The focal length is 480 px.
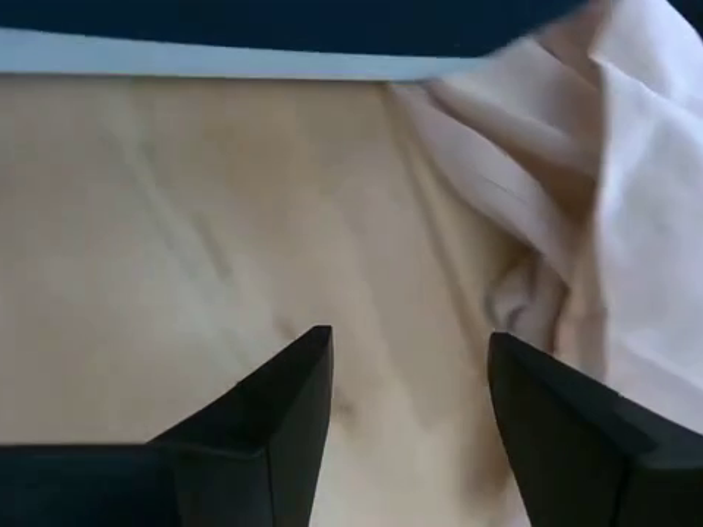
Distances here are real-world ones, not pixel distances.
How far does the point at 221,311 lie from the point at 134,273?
1.07 inches

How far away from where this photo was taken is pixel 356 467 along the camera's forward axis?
0.161 meters

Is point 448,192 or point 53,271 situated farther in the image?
point 448,192

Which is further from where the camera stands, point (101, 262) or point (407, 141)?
point (407, 141)

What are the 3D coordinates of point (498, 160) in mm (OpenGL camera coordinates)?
(60, 42, -191)

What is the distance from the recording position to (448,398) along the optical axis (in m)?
0.184

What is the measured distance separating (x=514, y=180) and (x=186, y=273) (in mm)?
131

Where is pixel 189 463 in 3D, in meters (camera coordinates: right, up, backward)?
(-0.012, -0.015, -0.036)

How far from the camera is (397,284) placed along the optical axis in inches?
7.07

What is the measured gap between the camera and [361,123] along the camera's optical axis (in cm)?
18.1

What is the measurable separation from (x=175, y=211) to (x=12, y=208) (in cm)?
4.0

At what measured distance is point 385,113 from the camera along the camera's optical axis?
0.188 m

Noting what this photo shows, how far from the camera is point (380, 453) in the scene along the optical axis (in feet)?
0.545

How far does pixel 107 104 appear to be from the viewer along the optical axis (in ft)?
0.457

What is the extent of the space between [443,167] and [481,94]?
0.106 ft

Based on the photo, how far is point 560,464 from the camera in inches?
2.84

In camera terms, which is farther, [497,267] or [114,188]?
[497,267]

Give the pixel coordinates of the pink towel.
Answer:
[659,220]
